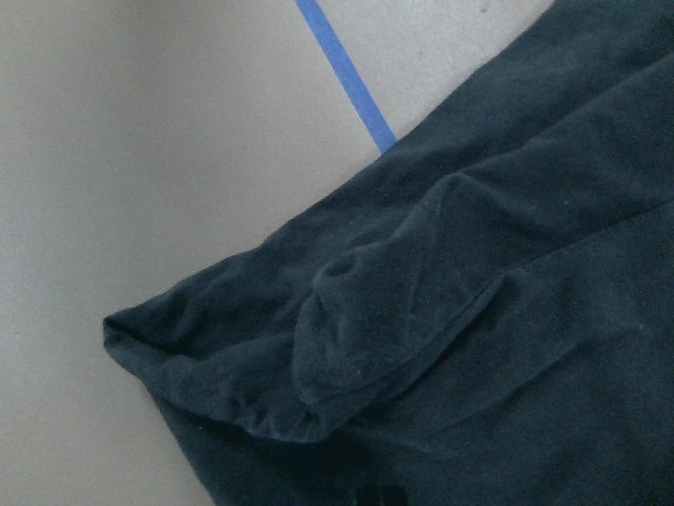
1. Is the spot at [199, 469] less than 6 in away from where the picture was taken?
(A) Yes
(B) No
(B)
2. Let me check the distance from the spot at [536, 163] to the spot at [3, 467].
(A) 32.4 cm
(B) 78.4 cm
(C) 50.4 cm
(A)
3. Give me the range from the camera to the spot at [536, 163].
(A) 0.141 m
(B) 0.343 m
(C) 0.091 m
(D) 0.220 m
(D)
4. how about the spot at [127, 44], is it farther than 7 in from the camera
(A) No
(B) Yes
(B)
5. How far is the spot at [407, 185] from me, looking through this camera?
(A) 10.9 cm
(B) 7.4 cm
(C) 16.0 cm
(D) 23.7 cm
(D)
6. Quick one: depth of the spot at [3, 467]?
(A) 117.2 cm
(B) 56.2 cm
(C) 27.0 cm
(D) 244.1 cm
(C)
